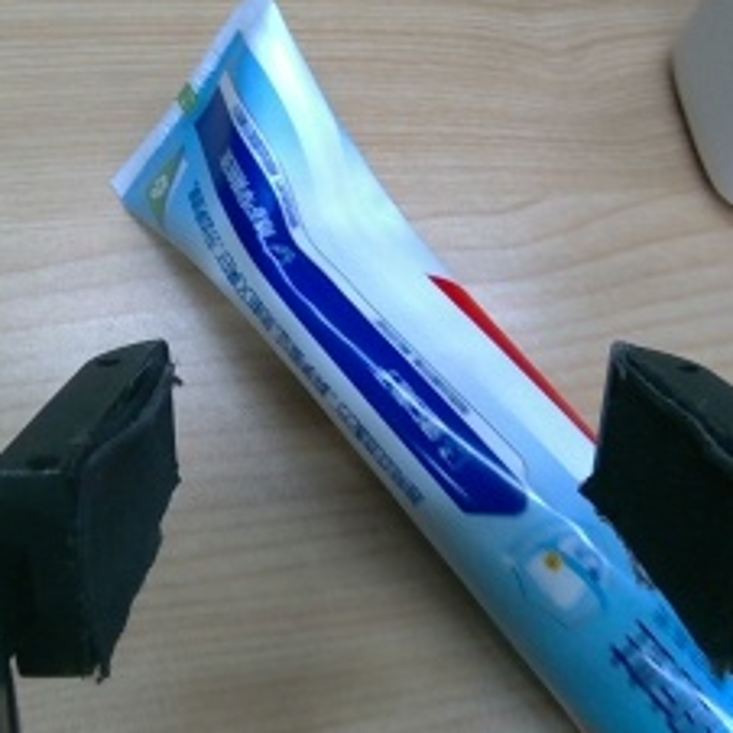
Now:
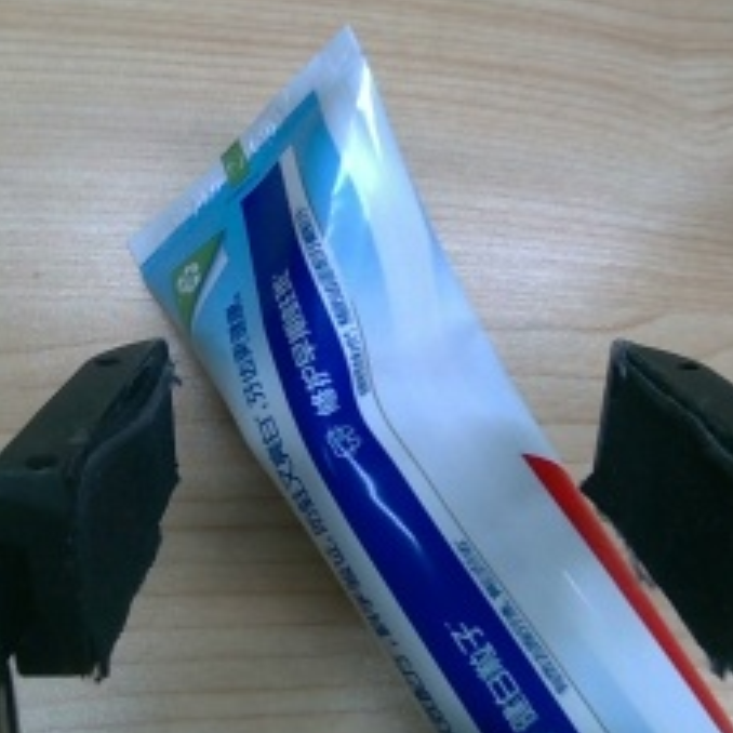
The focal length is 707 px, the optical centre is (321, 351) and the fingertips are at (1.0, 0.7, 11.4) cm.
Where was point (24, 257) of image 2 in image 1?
[28, 200]
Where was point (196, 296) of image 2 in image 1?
[165, 196]
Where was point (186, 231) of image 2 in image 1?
[155, 159]
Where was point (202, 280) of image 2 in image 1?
[169, 183]
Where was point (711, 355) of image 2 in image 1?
[588, 224]
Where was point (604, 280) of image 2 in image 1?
[495, 177]
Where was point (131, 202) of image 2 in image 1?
[109, 153]
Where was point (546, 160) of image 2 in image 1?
[438, 95]
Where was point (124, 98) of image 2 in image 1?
[100, 81]
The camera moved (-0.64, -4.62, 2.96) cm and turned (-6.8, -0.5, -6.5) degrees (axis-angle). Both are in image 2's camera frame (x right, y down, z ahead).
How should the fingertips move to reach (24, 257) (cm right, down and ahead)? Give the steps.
In image 1: (28, 200)
Lens distortion: small
With the camera's turn undone = (28, 200) rotated by (6.8, 0.5, 6.5) degrees = (49, 77)
Parallax in y = 77 − 257 = -180 px
Pixels from centre = 77 − 351 = -274 px
Depth = (focal length × move down − pixels from centre × move ahead) ÷ parallax = (707 × (-4.62) − (-274) × 2.96) ÷ (-180) = (-3266.34 − (-811.04)) ÷ (-180) = -2455.3 ÷ (-180) = 13.6 cm
Right of the camera = (x − centre x) × depth ÷ focal length = (24 − 321) × 13.6 ÷ 707 = -5.7 cm
Down from the camera = (y − centre y) × depth ÷ focal length = (257 − 351) × 13.6 ÷ 707 = -1.8 cm
Offset = (right, down, depth) − fingertips = (-5.7, -1.8, 13.6) − (1.0, 0.7, 11.4) = (-6.7, -2.5, 2.2) cm
Between the fingers? no
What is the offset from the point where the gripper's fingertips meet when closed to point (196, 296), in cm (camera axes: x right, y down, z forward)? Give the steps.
In image 1: (165, 196)
Lens distortion: small
With the camera's turn undone = (165, 196) rotated by (6.8, 0.5, 6.5) degrees = (190, 89)
Parallax in y = 89 − 296 = -207 px
Pixels from centre = 89 − 351 = -262 px
Depth = (focal length × move down − pixels from centre × move ahead) ÷ parallax = (707 × (-4.62) − (-262) × 2.96) ÷ (-207) = (-3266.34 − (-775.52)) ÷ (-207) = -2490.82 ÷ (-207) = 12.0 cm
Right of the camera = (x − centre x) × depth ÷ focal length = (196 − 321) × 12.0 ÷ 707 = -2.1 cm
Down from the camera = (y − centre y) × depth ÷ focal length = (296 − 351) × 12.0 ÷ 707 = -0.9 cm
Offset = (right, down, depth) − fingertips = (-2.1, -0.9, 12.0) − (1.0, 0.7, 11.4) = (-3.1, -1.6, 0.6) cm
Between the fingers? maybe
